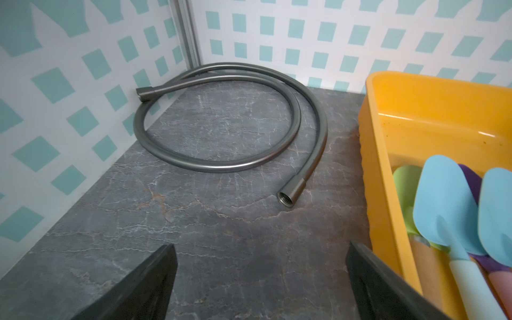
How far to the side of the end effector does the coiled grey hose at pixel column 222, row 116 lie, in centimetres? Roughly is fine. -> left 6
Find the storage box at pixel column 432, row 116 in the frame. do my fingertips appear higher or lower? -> Lower.
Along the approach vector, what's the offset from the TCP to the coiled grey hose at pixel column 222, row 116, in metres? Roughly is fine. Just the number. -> 0.24
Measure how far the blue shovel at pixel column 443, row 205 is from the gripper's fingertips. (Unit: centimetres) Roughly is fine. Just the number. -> 21
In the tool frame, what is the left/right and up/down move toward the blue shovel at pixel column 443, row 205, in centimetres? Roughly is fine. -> right 19, down 4
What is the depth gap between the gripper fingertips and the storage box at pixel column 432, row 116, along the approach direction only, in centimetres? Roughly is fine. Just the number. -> 22
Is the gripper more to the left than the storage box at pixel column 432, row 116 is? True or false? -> True.
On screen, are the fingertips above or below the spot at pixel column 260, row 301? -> Above.
